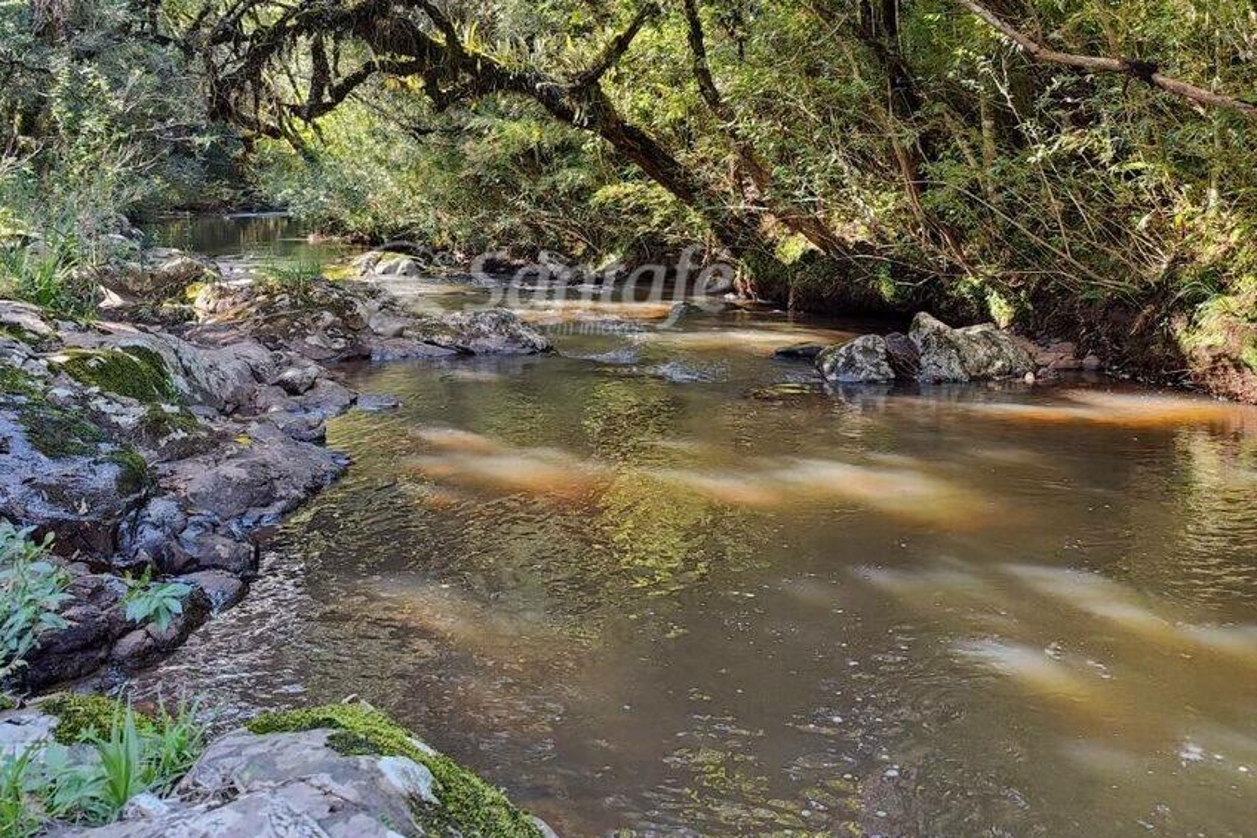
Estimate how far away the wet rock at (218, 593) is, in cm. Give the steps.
Edge pixels: (197, 571), (231, 606)
Actual size ≈ 22.8 cm
Apparent size = √((231 - 197)² + (606 - 571)²) = 49 px
Focal length ≈ 1030 px
Distance = focal length × actual size / apparent size = 1030 × 22.8 / 49 = 479.3 cm
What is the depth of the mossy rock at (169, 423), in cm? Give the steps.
Edge pixels: (144, 408), (199, 432)
Actual size ≈ 36.1 cm
Apparent size = √((199 - 144)² + (432 - 408)²) = 60 px
Distance = focal length × actual size / apparent size = 1030 × 36.1 / 60 = 619.7 cm
